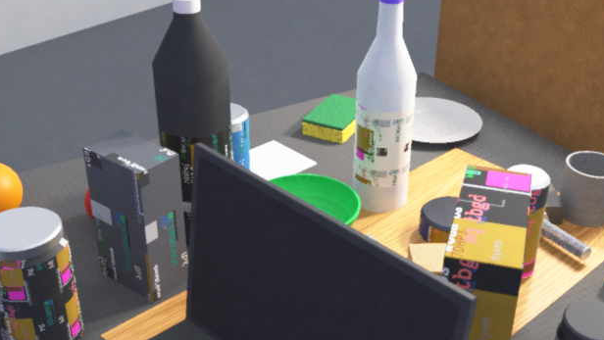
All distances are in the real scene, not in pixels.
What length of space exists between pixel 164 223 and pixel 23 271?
16.9cm

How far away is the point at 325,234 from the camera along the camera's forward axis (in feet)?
2.30

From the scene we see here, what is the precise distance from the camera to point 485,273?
2.220ft

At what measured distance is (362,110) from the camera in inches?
41.43

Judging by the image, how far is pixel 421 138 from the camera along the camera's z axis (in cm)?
127.6

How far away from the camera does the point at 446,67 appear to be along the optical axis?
153.8 centimetres

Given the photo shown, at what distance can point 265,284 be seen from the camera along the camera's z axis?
0.78 metres

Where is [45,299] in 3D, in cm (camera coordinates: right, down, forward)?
(-25.4, 12.9, 81.9)

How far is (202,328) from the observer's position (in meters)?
0.88

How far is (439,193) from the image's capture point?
45.41 inches

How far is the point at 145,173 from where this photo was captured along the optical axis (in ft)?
2.84

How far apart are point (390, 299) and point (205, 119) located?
0.39 metres

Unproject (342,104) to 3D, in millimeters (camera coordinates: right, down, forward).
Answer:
(67, -108, 1345)

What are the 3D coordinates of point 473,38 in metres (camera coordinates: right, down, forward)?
(0.305, -0.235, 1.454)
